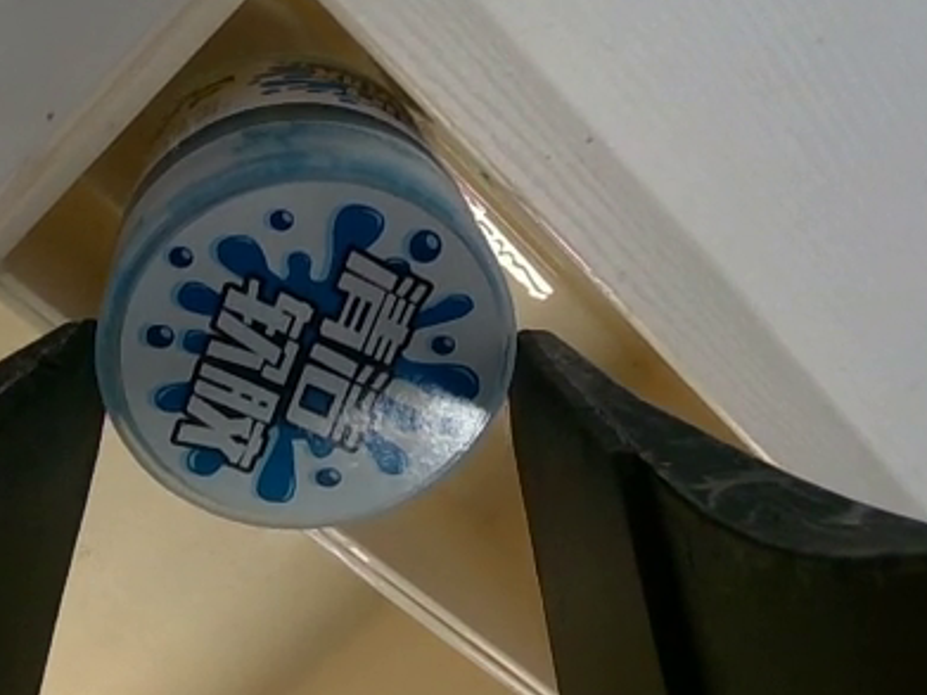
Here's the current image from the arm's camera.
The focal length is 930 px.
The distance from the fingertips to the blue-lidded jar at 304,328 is 0.016 metres.
